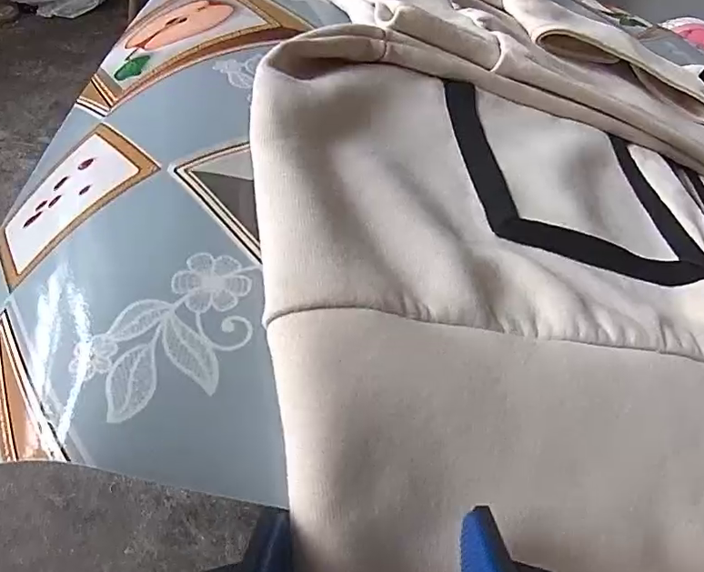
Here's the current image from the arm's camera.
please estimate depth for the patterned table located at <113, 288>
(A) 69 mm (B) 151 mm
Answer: B
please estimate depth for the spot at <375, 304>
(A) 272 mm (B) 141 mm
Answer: B
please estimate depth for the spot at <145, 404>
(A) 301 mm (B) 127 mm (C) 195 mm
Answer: B
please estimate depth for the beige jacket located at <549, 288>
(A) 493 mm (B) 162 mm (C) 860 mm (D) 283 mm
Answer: B
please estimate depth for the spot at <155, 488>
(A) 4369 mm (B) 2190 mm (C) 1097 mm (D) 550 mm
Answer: D
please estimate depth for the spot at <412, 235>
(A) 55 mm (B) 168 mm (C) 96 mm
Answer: B
